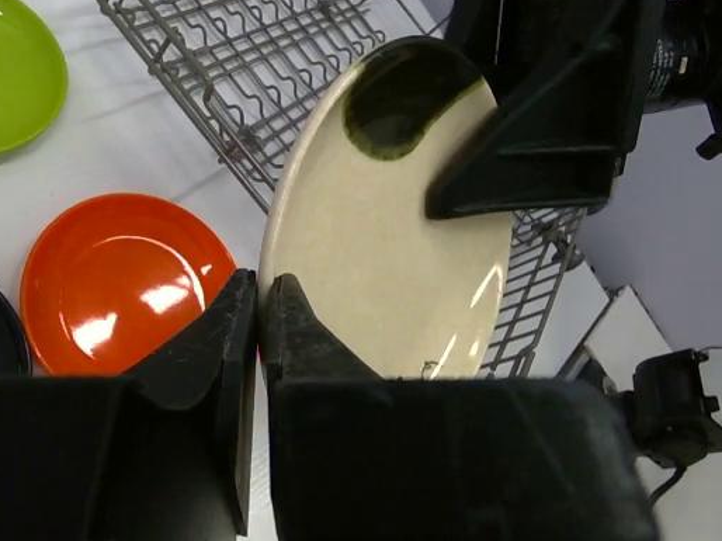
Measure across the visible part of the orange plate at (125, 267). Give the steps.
True span ≈ 14.0 cm
Edges: (30, 339), (195, 217)
Apparent span = √((195 − 30)² + (339 − 217)²) = 205 px
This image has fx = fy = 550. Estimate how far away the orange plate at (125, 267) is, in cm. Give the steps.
Depth = focal length × true span ÷ apparent span = 550 × 14.0 ÷ 205 = 37.6 cm
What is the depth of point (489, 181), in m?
0.21
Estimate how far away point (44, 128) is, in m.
0.37
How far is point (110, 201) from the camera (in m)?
0.37
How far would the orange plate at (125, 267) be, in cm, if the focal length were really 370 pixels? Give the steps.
Depth = focal length × true span ÷ apparent span = 370 × 14.0 ÷ 205 = 25.3 cm
